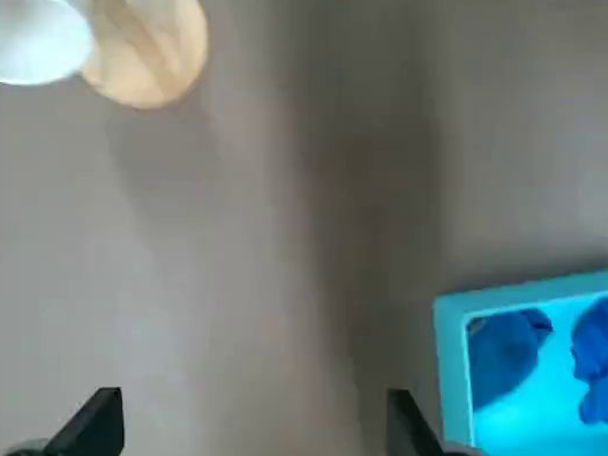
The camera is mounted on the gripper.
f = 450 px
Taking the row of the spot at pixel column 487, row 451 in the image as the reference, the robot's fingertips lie above it.
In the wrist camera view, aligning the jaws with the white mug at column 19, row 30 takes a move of 18.4 cm left and 18.7 cm up.
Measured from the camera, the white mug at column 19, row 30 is 32.0 cm away.
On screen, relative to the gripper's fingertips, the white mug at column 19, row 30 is higher.
